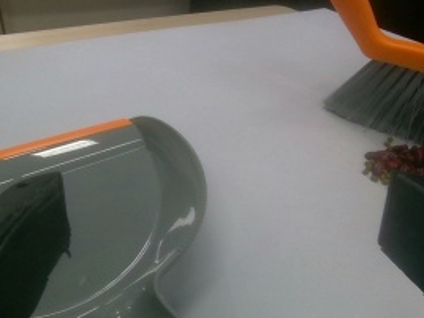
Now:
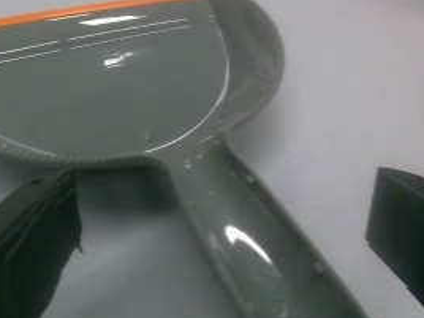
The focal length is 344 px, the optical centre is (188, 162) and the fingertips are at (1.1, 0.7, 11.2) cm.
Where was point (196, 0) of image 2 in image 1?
[126, 128]
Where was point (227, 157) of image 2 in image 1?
[156, 307]
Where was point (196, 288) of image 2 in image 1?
out of view
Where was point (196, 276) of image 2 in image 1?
out of view
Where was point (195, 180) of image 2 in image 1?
out of view
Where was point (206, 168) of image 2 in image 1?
out of view
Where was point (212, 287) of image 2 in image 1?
out of view
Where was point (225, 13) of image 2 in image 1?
[153, 137]
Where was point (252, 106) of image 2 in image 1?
[179, 244]
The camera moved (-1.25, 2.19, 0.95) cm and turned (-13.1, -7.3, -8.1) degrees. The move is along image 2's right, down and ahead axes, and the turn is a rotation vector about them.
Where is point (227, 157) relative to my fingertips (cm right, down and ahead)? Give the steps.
Same point in image 1: (156, 307)
Lens distortion: small
Without the rotation = (156, 307) rotated by (13.1, 7.3, 8.1) degrees = (187, 218)
Parallax in y = 218 - 157 = 61 px
Pixels from centre = 218 - 162 = 56 px
Depth = (focal length · move down - pixels from centre · move ahead) / parallax = (344 · 2.19 - 56 · 0.95) / 61 = (753.36 - 53.2) / 61 = 700.16 / 61 = 11.5 cm
Right of the camera = (x - centre x) · depth / focal length = (227 - 188) · 11.5 / 344 = 1.3 cm
Down from the camera = (y - centre y) · depth / focal length = (157 - 162) · 11.5 / 344 = -0.2 cm
From the fingertips = (right, down, depth) - fingertips = (1.3, -0.2, 11.5) - (1.1, 0.7, 11.2) = (0.2, -0.9, 0.3) cm
Would closing now pinch that exact spot? maybe
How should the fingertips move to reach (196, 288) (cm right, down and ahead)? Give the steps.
Same point in image 1: out of view, so can't triangulate
Depth ≈ 12.4 cm
Right of the camera = (x - centre x) · depth / focal length = (196 - 188) · 12.4 / 344 = 0.3 cm
Down from the camera = (y - centre y) · depth / focal length = (288 - 162) · 12.4 / 344 = 4.5 cm
From the fingertips = (right, down, depth) - fingertips = (0.3, 4.5, 12.4) - (1.1, 0.7, 11.2) = (-0.8, 3.8, 1.2) cm
Would closing now pinch that exact spot? no
